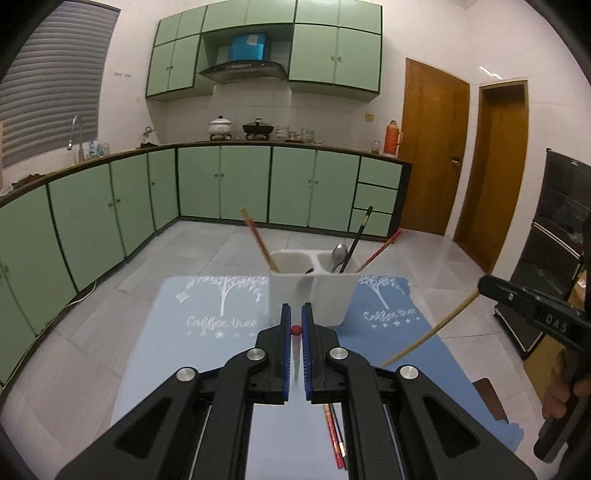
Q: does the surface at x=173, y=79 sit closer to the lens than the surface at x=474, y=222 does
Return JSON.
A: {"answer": true}
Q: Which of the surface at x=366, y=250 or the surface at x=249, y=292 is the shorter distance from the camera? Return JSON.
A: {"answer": "surface at x=249, y=292"}
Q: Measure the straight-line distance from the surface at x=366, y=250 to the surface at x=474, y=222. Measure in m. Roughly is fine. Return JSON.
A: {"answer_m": 1.6}
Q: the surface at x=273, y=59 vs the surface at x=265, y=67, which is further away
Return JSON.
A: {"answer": "surface at x=273, y=59"}
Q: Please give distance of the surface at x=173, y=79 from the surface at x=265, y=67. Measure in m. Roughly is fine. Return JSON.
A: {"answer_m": 1.0}
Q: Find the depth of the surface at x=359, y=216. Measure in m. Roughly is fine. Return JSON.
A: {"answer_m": 1.9}
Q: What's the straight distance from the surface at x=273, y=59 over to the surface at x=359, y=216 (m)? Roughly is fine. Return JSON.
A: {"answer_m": 1.9}
